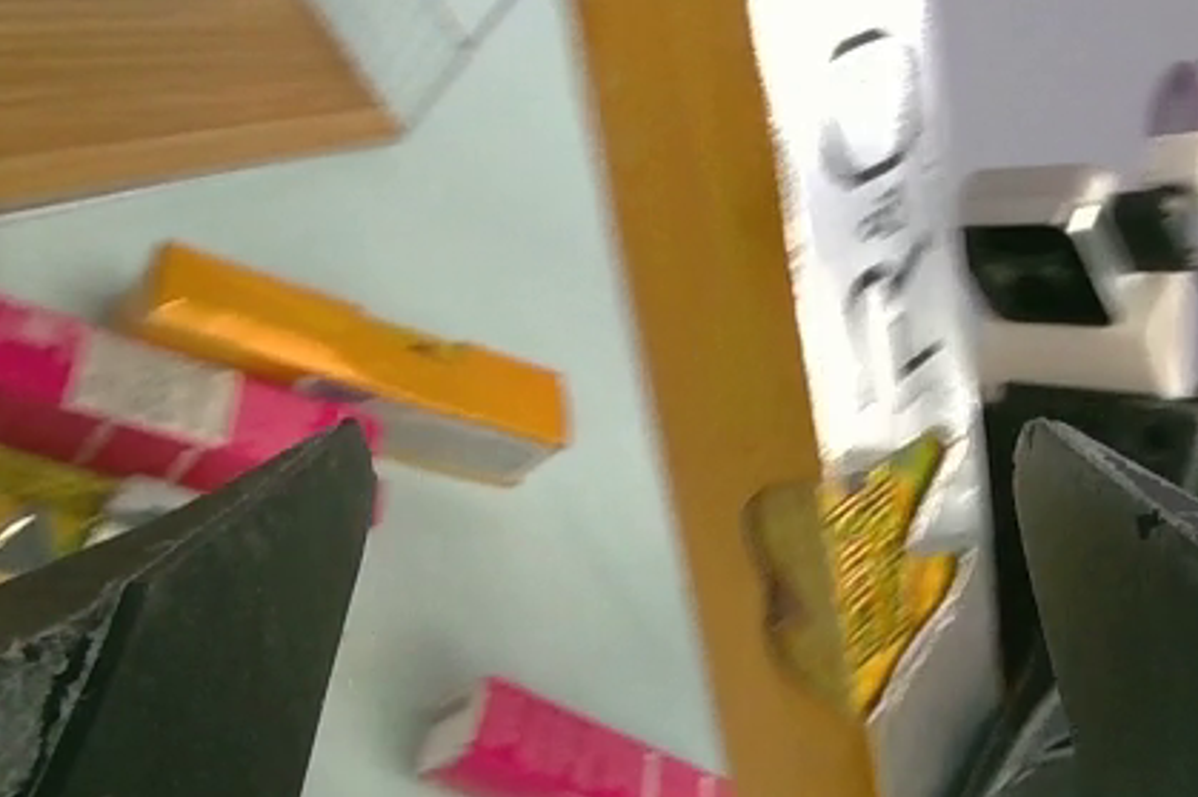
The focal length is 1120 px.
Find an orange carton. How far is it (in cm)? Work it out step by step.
Position in the image: (473, 412)
Endpoints: (130, 297), (563, 445)
Size in the image = sqrt((563 - 130)**2 + (445 - 297)**2) = 458 px
True size ~ 18.8 cm
Distance = focal length * true size / size in the image = 1120 * 18.8 / 458 = 46.0 cm
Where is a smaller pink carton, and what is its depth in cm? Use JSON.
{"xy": [504, 747], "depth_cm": 41.9}
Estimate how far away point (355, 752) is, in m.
0.416
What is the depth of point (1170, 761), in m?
0.101
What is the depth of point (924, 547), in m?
0.210
